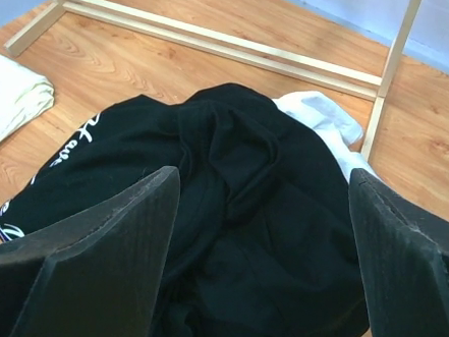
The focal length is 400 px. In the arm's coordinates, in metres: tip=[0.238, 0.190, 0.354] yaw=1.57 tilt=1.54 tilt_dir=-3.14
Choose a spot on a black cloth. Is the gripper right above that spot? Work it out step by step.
Black cloth: at (261, 287)
Going straight down, the gripper lands at: (259, 292)
Gap right in the picture ≈ 0.001 m
Gap up in the picture ≈ 0.003 m
Picture right, in the arm's axes = (cos(yaw), sin(yaw)) = (cos(1.57), sin(1.57)) = (0.001, 1.000)
Picture up, in the arm's axes = (-sin(yaw), cos(yaw)) = (-1.000, 0.001)
Move = gap right · picture right + gap up · picture up = 0.001 · (0.001, 1.000) + 0.003 · (-1.000, 0.001) = (-0.003, 0.001) m
Target = tip + move = (0.238, 0.190) + (-0.003, 0.001) = (0.235, 0.191) m
Distance to move = √((-0.003)² + 0.001²) = 0.003 m
Lined up (within 0.02 m)? 0.003 < 0.02, so yes
